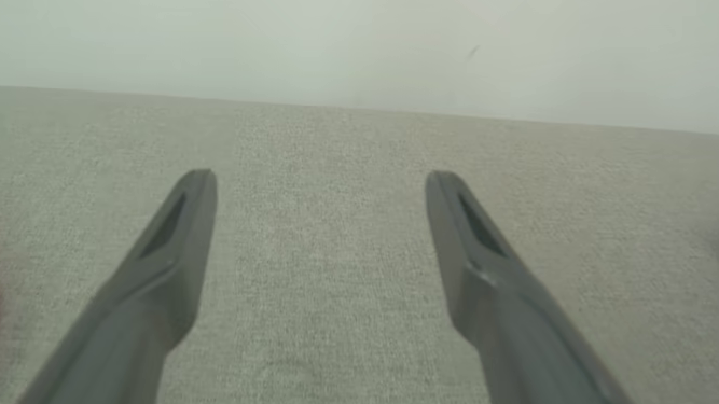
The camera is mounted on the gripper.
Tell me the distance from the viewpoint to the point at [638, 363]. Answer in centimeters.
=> Maybe 23.4cm.
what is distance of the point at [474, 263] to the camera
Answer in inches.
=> It's about 3.4in away.
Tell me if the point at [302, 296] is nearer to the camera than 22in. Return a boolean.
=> true
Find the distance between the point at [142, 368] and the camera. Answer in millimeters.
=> Depth: 71mm.
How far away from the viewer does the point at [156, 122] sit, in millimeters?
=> Around 346mm.
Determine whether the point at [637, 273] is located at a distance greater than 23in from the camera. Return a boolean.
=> false
